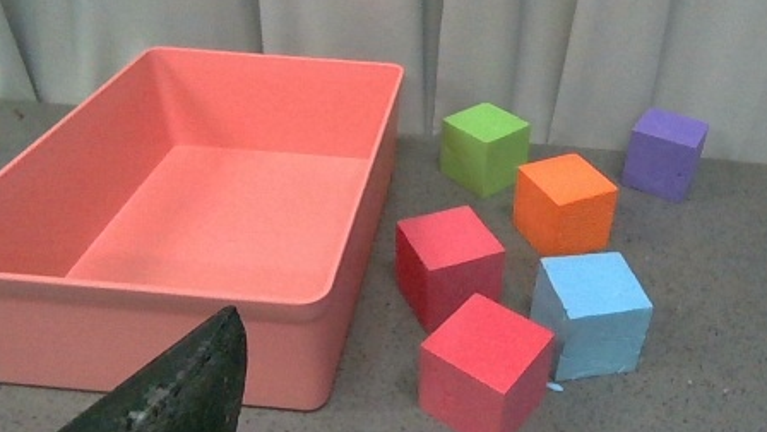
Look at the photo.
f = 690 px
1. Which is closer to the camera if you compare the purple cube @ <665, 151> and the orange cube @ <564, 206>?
the orange cube
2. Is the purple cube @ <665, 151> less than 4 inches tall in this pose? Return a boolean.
true
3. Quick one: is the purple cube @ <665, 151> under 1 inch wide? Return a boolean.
false
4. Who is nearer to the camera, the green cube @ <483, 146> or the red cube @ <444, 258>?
the red cube
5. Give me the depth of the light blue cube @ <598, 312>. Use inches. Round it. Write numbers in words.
seventeen inches
